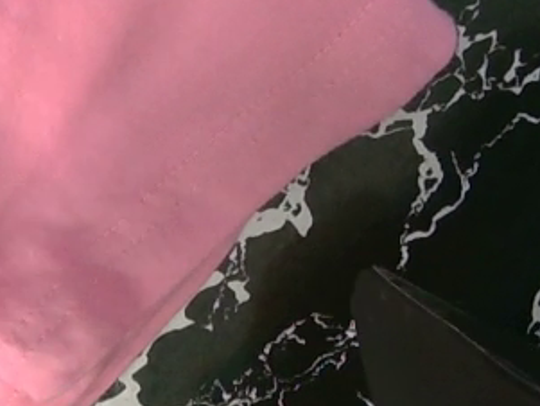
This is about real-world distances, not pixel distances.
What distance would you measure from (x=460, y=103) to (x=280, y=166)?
1.89 inches

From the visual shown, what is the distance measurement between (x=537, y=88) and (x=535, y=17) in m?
0.02

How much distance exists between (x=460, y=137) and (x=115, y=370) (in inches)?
4.19

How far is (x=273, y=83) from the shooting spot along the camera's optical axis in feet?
0.47

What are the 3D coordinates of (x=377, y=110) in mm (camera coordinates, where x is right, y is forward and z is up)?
(21, 148, 19)

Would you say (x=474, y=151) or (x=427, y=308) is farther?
(x=474, y=151)

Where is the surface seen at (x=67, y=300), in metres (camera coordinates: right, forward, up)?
(-0.047, 0.158, -0.023)

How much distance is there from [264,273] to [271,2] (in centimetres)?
7.8

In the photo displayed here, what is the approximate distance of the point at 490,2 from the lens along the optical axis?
16.1 centimetres

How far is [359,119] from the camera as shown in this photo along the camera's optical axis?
0.15 m

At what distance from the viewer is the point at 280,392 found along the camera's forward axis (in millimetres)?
211

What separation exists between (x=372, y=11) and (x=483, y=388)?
0.241 feet

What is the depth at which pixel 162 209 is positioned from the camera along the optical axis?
15.8 centimetres

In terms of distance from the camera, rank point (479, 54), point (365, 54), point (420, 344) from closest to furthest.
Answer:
point (420, 344), point (365, 54), point (479, 54)

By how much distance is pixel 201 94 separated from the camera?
14.4cm

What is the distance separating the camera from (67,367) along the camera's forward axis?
0.529ft

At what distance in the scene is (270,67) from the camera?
14.1 cm

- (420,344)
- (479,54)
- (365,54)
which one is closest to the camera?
(420,344)

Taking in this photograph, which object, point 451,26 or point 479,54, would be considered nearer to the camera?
point 451,26

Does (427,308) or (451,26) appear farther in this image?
(451,26)

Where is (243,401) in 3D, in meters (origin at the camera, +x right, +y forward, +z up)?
(-0.008, 0.210, -0.059)

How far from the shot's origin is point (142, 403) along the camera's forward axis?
20.4cm

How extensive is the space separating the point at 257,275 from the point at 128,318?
3.9 cm
